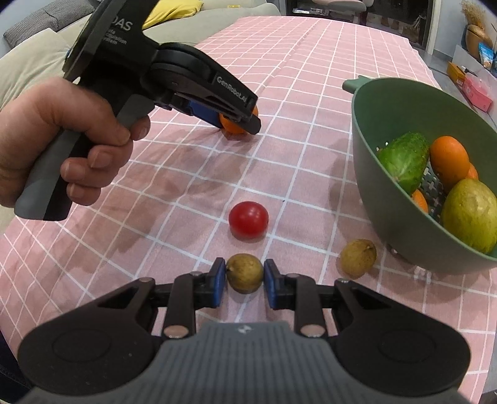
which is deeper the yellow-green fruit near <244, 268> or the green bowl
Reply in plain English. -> Of the yellow-green fruit near <244, 268> and the green bowl, the more remote from the camera is the green bowl.
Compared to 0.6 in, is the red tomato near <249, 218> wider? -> yes
